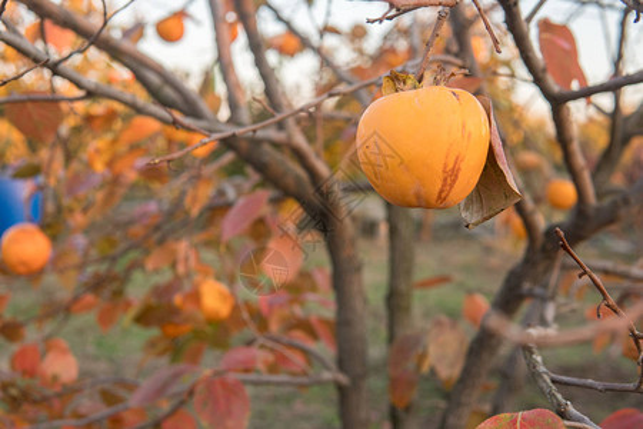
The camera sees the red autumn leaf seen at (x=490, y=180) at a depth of 20.2 inches.
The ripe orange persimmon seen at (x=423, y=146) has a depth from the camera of 19.0 inches.
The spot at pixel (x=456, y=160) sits 19.1 inches from the camera.
